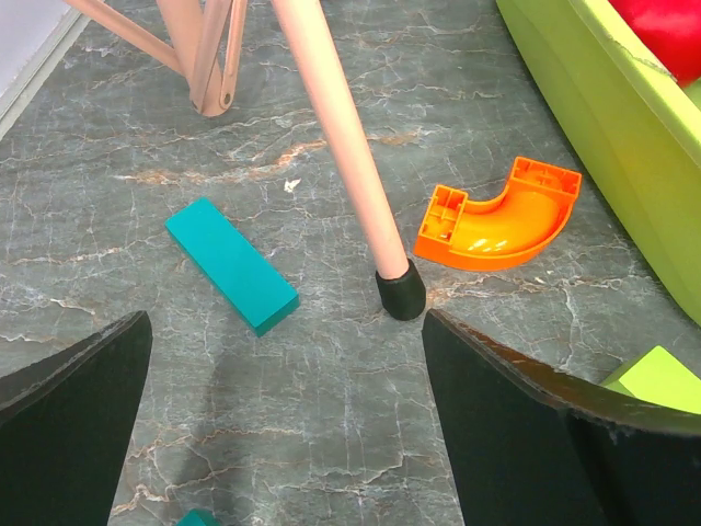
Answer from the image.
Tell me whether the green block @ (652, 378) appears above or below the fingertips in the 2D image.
below
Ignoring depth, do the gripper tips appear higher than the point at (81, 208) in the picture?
no
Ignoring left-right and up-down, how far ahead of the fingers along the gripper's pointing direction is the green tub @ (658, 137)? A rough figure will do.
7 centimetres
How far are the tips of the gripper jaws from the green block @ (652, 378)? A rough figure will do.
14 centimetres
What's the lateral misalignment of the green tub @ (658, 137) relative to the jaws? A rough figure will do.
14 centimetres right
